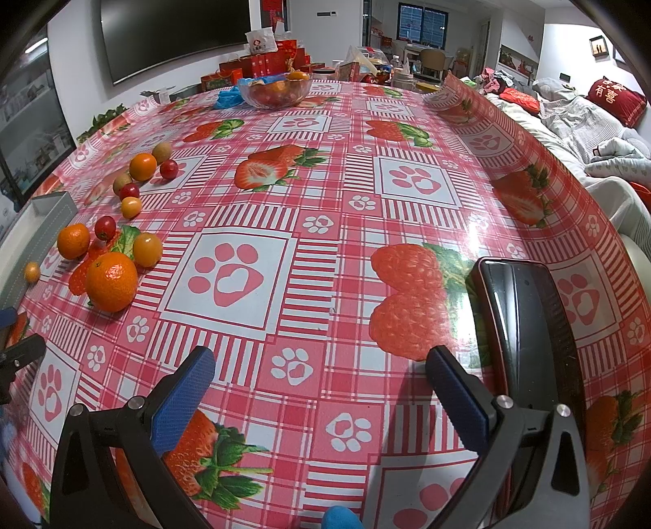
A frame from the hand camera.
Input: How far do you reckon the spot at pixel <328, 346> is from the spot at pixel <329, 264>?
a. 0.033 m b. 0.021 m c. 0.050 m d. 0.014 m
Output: c
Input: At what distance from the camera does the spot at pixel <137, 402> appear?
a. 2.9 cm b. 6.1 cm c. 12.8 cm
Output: b
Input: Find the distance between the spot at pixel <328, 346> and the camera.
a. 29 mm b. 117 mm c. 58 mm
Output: b
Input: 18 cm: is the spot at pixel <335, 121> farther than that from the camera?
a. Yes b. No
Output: a
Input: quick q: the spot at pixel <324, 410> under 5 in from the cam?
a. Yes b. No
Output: a
